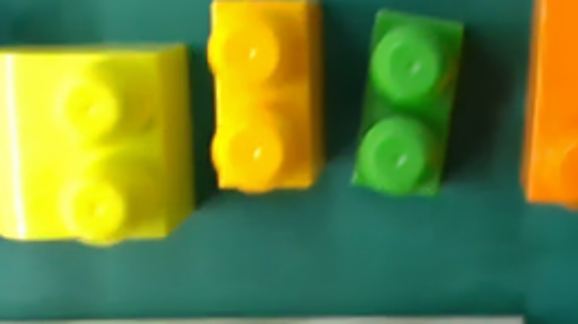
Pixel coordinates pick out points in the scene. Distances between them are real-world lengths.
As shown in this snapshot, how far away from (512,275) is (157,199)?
0.442 feet

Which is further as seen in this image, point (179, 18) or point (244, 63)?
point (179, 18)

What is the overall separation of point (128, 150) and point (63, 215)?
29 millimetres

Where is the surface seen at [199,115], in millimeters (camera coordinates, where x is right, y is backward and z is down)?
(-33, -385, -18)

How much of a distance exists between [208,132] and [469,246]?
107 millimetres

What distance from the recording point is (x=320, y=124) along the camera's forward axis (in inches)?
14.47

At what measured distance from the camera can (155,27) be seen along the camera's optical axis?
38.1 cm

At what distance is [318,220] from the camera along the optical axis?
1.270ft

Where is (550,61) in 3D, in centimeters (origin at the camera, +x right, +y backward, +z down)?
(8.5, -32.4, -3.3)

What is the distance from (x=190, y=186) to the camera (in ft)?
1.257

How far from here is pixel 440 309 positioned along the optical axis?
0.386 metres

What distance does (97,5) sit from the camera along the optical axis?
0.383 meters

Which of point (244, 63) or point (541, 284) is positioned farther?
point (541, 284)

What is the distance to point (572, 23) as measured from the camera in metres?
0.323

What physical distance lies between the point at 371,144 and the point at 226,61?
0.183ft

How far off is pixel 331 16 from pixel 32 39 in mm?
109

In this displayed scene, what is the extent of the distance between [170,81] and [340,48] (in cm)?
6.2

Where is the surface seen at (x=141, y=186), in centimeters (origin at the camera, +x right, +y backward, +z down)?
(-4.7, -34.3, 0.8)

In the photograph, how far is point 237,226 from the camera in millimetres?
392

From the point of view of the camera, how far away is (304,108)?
34.0cm
